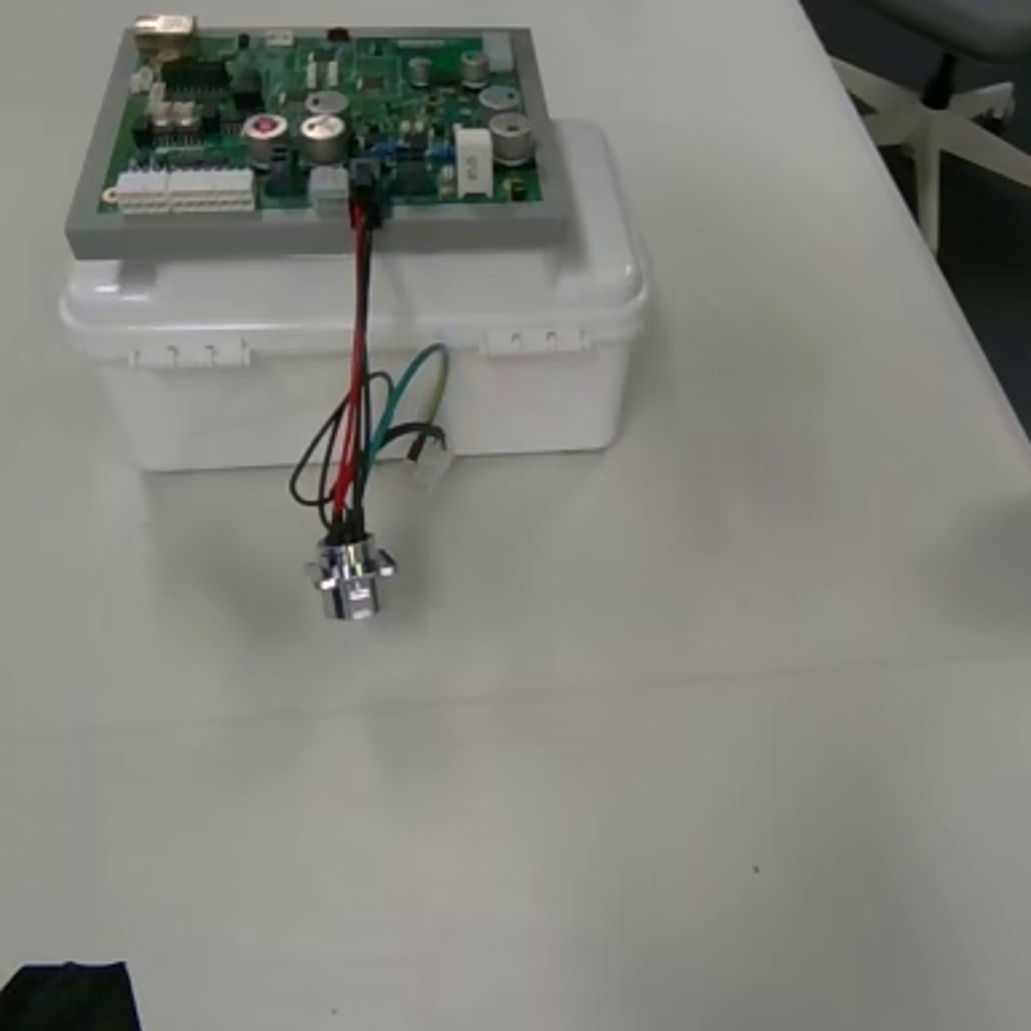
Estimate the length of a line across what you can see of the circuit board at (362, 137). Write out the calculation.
Real size ≈ 19.4 cm
Endpoints: (95, 137), (555, 137)
Size in pixels = 555 - 95 = 460 px
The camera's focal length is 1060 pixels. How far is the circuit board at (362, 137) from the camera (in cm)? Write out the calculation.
Distance = focal length × real size / size in pixels = 1060 × 19.4 / 460 = 44.7 cm
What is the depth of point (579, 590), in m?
0.495
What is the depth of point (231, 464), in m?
0.505
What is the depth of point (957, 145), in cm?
192.8
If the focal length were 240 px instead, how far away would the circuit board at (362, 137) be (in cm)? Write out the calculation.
Distance = focal length × real size / size in pixels = 240 × 19.4 / 460 = 10.1 cm
